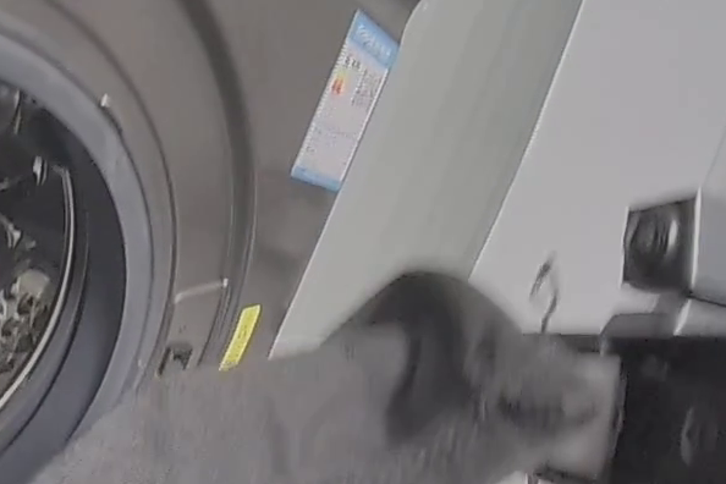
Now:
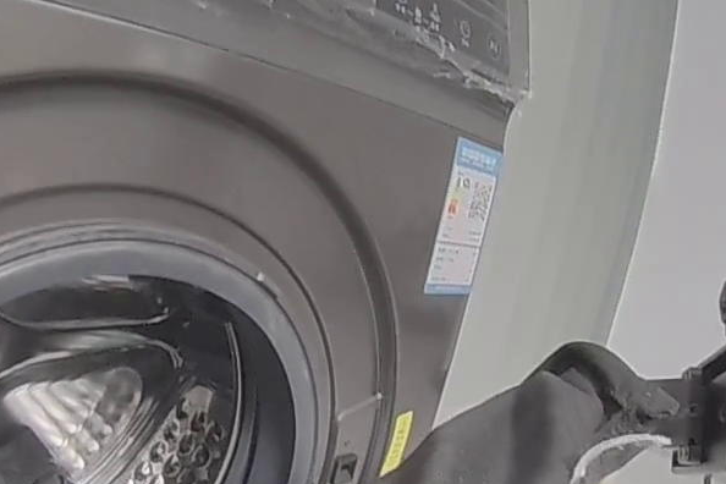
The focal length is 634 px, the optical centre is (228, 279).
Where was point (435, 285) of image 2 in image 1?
[304, 170]
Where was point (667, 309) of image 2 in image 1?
[517, 287]
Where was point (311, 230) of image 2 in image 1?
[173, 64]
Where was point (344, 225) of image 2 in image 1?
[212, 69]
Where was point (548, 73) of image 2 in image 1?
[445, 33]
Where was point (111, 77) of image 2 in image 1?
out of view
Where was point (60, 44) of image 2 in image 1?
out of view
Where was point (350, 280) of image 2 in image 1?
[210, 137]
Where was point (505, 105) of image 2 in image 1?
out of view
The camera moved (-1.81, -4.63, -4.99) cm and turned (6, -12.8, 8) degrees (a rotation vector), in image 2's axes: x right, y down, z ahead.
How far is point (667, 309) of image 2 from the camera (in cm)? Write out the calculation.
In image 1: (517, 287)
Lens distortion: too large to triangulate
Depth ≈ 212.3 cm
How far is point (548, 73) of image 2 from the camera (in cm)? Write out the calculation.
In image 1: (445, 33)
Lens distortion: too large to triangulate
Depth ≈ 150.2 cm
